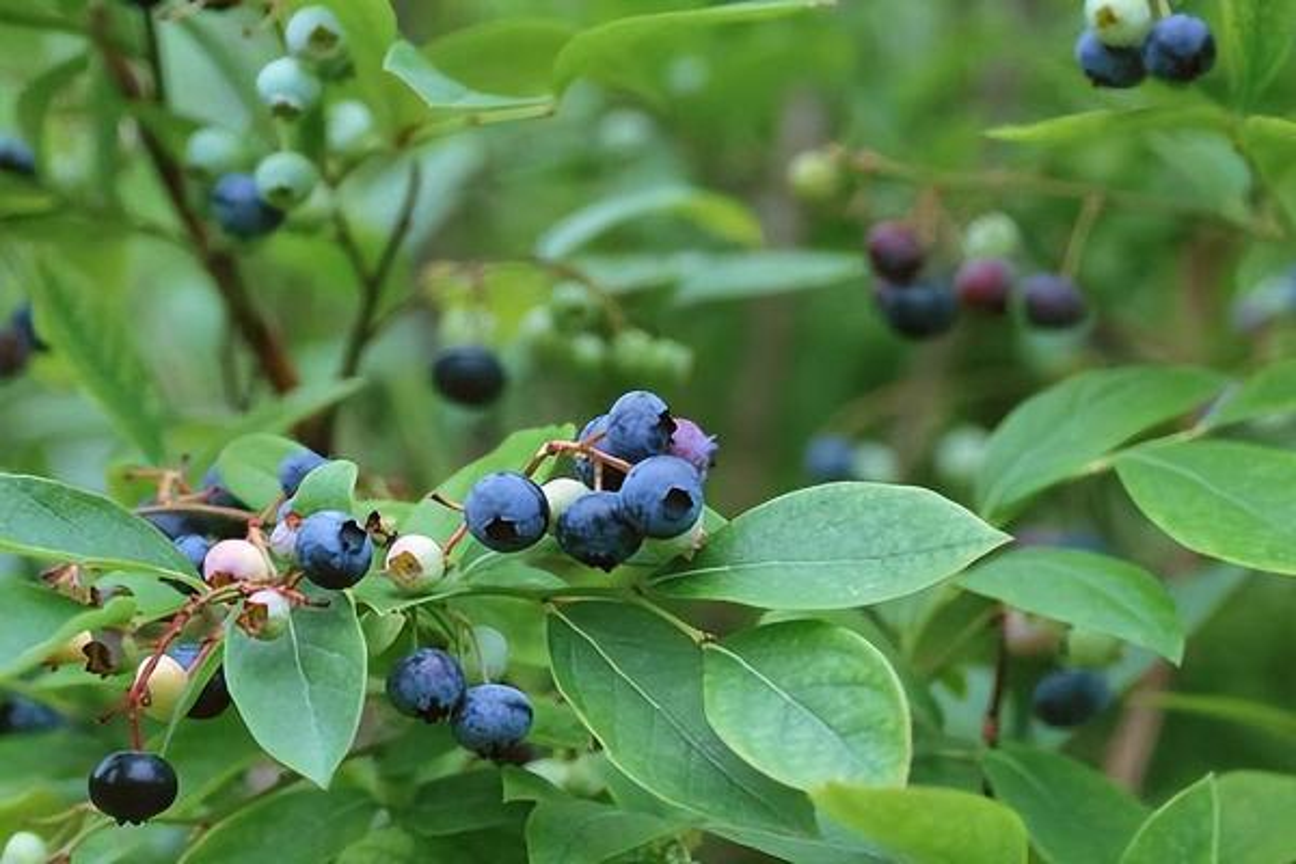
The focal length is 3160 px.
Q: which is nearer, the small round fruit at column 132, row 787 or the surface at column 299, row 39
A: The small round fruit at column 132, row 787
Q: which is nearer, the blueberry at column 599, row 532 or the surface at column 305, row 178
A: The blueberry at column 599, row 532
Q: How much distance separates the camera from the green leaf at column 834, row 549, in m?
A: 0.425 meters
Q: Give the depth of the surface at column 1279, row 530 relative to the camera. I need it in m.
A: 0.475 meters
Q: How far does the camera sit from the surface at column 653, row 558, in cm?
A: 44.4 centimeters
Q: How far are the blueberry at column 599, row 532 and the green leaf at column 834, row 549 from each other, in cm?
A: 3.2 centimeters
